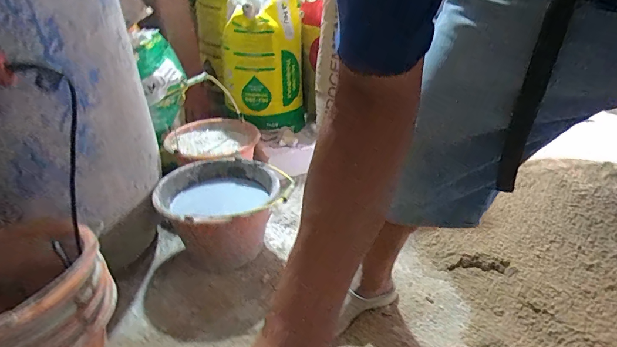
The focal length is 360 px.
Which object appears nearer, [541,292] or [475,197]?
[475,197]

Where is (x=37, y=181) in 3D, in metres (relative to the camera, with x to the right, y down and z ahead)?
(-0.483, 0.013, 0.656)

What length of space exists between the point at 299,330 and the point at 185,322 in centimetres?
58.5

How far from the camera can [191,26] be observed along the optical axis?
1337mm

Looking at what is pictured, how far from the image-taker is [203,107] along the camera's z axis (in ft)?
4.490

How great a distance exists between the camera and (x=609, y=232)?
2.361ft

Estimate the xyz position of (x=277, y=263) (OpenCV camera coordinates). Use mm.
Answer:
(-78, 229, 917)

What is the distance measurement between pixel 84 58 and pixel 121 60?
0.093 m

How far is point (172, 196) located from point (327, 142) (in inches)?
27.84

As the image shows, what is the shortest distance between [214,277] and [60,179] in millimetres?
391

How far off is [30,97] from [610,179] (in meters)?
1.110

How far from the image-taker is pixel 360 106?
1.066ft

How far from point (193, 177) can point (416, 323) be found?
656 millimetres

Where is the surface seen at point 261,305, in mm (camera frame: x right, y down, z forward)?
(-105, 297, 819)

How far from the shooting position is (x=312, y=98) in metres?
1.410

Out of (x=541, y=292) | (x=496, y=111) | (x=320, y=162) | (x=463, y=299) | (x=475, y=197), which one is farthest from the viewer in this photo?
(x=463, y=299)

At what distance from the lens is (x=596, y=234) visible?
2.393 ft

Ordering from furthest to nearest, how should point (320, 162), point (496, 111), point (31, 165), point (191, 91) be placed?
point (191, 91) → point (31, 165) → point (496, 111) → point (320, 162)

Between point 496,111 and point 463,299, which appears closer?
point 496,111

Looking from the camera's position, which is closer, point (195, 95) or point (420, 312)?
point (420, 312)

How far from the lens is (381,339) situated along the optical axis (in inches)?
28.77

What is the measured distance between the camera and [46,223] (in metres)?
0.682

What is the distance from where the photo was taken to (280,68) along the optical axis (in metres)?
1.186
